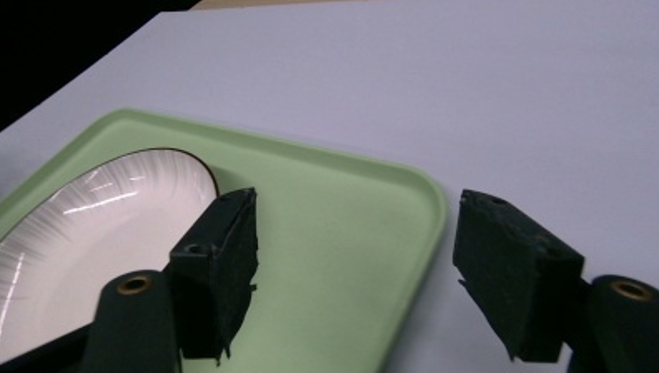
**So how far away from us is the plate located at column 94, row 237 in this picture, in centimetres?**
26.4 cm

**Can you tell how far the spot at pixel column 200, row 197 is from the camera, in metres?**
0.240 m

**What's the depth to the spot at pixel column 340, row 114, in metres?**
0.277 m

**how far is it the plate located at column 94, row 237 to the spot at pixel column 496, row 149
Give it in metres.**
0.284 m

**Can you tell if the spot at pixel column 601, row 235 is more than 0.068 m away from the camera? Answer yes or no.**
yes

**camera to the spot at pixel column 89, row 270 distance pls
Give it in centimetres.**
24.8 cm

